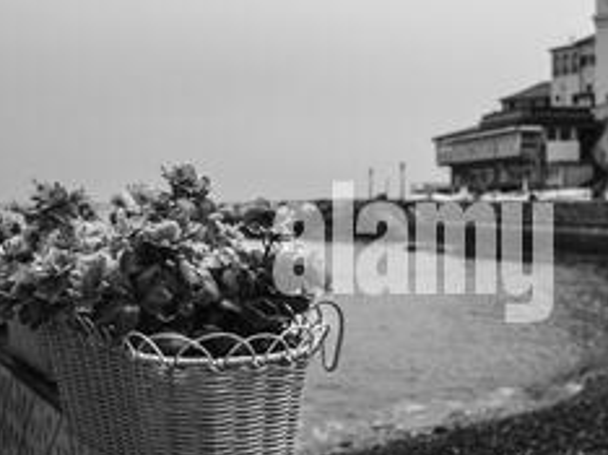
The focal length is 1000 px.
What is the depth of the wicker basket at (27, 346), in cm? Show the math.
Edge pixels: (8, 321), (53, 379)
Actual span ≈ 26.0 cm
Apparent span = sqrt((53 - 8)^2 + (379 - 321)^2) = 73 px
Distance = focal length * actual span / apparent span = 1000 * 26.0 / 73 = 356.2 cm
